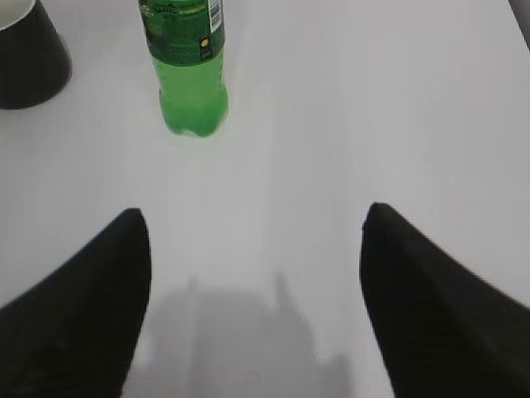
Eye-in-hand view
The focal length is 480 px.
Input: What lateral offset do the fingertips have to make up to be aligned with the straight black mug located at x=4, y=41? No need to be exact.
Output: 189 mm to the left
Input: What depth does the camera see the straight black mug located at x=4, y=41 at? No need to be exact.
Output: 371 mm
